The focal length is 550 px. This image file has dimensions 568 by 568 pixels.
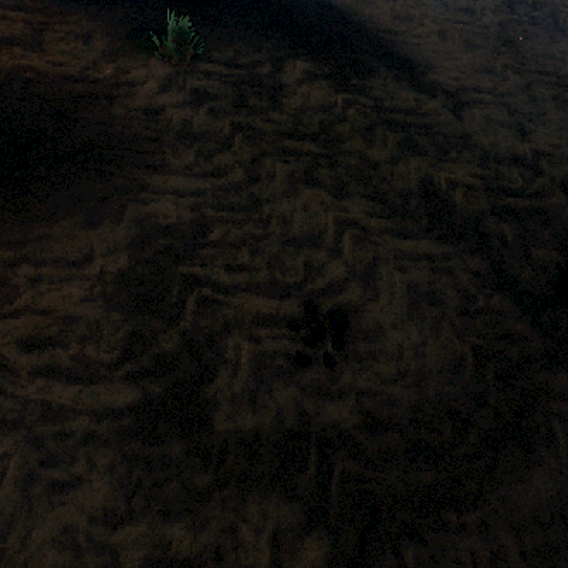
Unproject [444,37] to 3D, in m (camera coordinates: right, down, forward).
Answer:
(2.04, -3.18, 7.76)

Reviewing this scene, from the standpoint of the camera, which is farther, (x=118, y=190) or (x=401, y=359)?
(x=118, y=190)

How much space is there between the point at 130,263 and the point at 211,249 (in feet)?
1.94

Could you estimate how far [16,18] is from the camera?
17.6 ft

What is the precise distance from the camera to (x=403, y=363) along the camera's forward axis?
3.58 m

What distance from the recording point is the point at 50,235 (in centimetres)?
354

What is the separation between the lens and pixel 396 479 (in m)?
2.98

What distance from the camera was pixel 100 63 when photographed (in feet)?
17.0

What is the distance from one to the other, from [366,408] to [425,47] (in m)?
5.58

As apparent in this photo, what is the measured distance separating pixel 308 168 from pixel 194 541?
3.27 meters

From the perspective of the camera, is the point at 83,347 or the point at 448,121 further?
the point at 448,121

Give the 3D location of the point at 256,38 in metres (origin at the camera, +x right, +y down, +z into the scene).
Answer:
(-0.34, -2.69, 6.34)

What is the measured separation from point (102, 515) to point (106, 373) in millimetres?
787

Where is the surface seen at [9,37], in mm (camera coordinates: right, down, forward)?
(-2596, -2310, 5108)

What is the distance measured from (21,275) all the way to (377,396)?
2.28 metres

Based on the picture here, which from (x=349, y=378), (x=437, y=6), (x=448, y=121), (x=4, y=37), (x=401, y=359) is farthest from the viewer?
(x=437, y=6)

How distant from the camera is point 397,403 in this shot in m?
3.37

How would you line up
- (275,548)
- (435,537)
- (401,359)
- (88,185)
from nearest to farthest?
(275,548) < (435,537) < (401,359) < (88,185)

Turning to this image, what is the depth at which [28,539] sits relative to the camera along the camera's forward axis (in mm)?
2275

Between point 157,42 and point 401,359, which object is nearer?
point 401,359

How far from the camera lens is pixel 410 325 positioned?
384cm

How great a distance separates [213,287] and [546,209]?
338 centimetres

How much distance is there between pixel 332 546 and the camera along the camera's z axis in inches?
103
